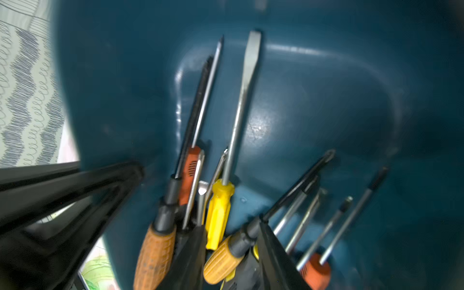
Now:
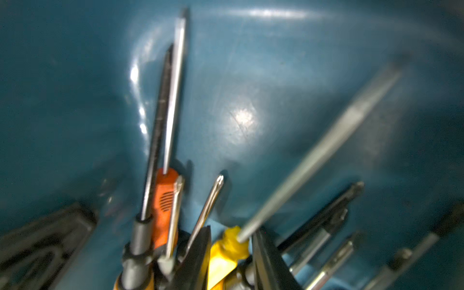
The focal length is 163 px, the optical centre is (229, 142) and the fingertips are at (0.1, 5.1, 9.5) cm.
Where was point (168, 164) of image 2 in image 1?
[196, 141]
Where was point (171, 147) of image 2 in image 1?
[199, 128]
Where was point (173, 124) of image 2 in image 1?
[203, 112]
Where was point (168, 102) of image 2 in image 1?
[204, 94]
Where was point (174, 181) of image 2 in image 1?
[199, 153]
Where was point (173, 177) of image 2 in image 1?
[198, 150]
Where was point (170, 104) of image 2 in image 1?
[204, 96]
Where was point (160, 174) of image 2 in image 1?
[190, 147]
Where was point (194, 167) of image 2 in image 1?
[212, 145]
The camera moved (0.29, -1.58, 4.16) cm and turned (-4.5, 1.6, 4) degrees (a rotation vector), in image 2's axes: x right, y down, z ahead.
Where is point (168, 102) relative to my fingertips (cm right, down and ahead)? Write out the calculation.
Same point in image 1: (204, 94)
Lens distortion: small
Corrected for the turn = (204, 94) rotated by (4.5, -1.6, -4) degrees = (195, 82)
Parallax in x = 195 − 168 = 27 px
Pixels from centre = 195 − 229 = -34 px
Depth = (focal length × move right − pixels from centre × move ahead) ÷ parallax = (163 × 0.29 − (-34) × 4.16) ÷ 27 = (47.27 − (-141.44)) ÷ 27 = 188.71 ÷ 27 = 7.0 cm
Right of the camera = (x − centre x) × depth ÷ focal length = (168 − 229) × 7.0 ÷ 163 = -2.6 cm
Down from the camera = (y − centre y) × depth ÷ focal length = (102 − 142) × 7.0 ÷ 163 = -1.7 cm
From the fingertips = (right, down, depth) − fingertips = (-2.6, -1.7, 7.0) − (0.1, 5.1, 9.5) = (-2.7, -6.8, -2.5) cm
Between the fingers? no
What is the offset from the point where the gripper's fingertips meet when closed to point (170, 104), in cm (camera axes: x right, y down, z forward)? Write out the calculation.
Same point in image 1: (204, 96)
Lens distortion: small
Corrected for the turn = (204, 96) rotated by (4.5, -1.6, -4) degrees = (195, 84)
Parallax in x = 195 − 170 = 25 px
Pixels from centre = 195 − 229 = -34 px
Depth = (focal length × move right − pixels from centre × move ahead) ÷ parallax = (163 × 0.29 − (-34) × 4.16) ÷ 25 = (47.27 − (-141.44)) ÷ 25 = 188.71 ÷ 25 = 7.5 cm
Right of the camera ≈ -2.7 cm
Down from the camera ≈ -1.6 cm
From the fingertips = (right, down, depth) − fingertips = (-2.7, -1.6, 7.5) − (0.1, 5.1, 9.5) = (-2.8, -6.7, -2.0) cm
Between the fingers? no
